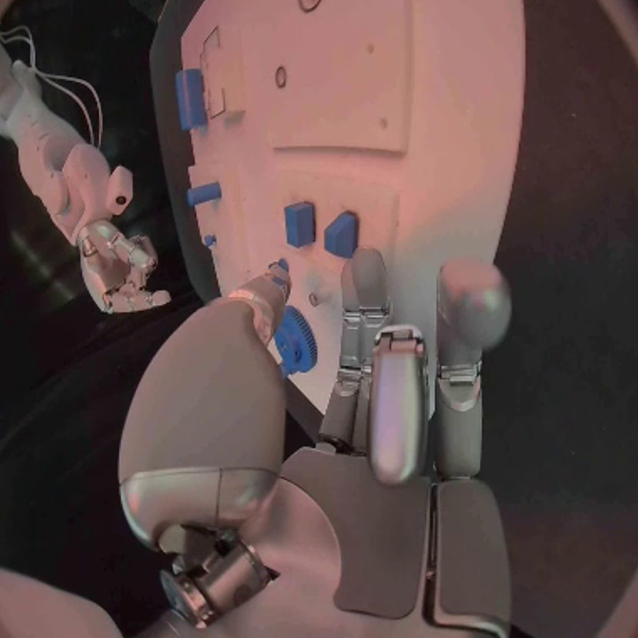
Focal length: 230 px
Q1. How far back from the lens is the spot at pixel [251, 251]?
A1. 23.7 centimetres

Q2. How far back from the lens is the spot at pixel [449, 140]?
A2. 7.8 centimetres

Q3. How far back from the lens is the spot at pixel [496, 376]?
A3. 10.1 centimetres

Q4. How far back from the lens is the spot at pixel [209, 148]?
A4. 23.1 centimetres

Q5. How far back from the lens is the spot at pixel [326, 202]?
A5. 13.6 centimetres

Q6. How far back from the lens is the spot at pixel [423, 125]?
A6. 8.3 centimetres

